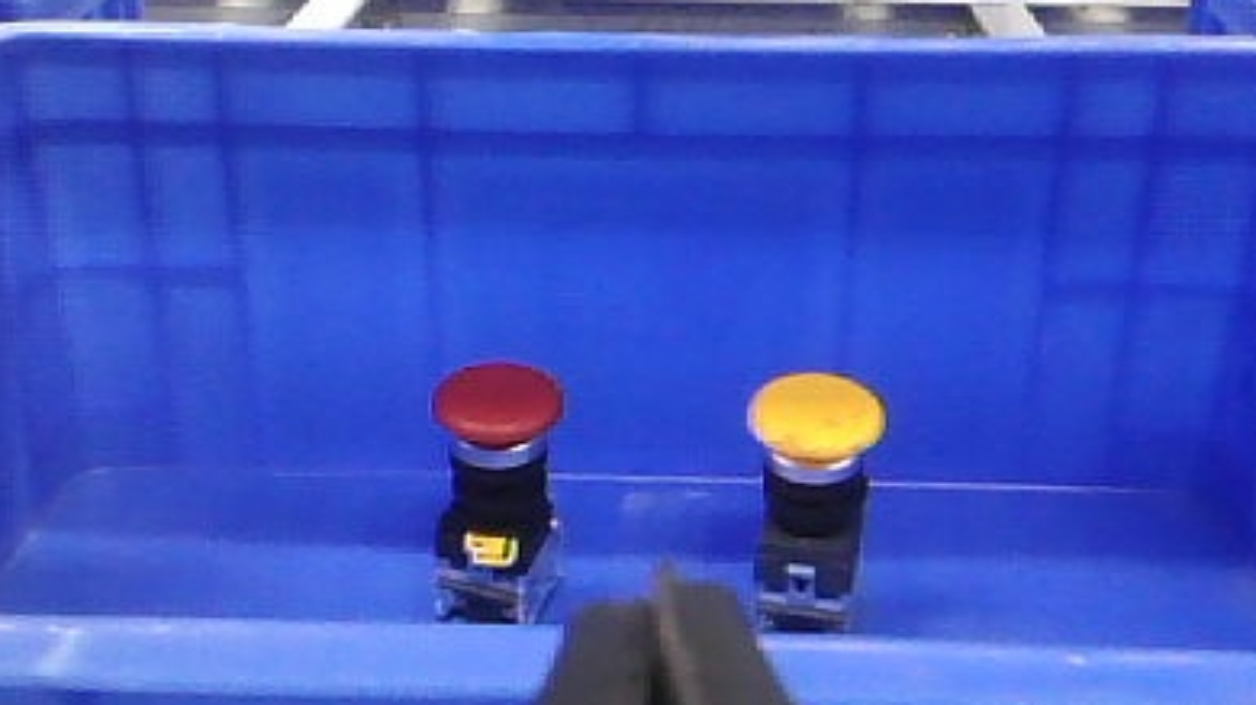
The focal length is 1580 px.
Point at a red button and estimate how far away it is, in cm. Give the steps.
Location: (487, 404)
Edge pixels: (433, 405), (561, 405)
Size in pixels = 561 - 433 = 128 px
Actual size ~ 3.8 cm
Depth = focal length * actual size / size in pixels = 1580 * 3.8 / 128 = 46.9 cm
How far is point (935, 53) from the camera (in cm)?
49.6
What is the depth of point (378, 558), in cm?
52.0
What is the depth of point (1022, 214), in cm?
51.6
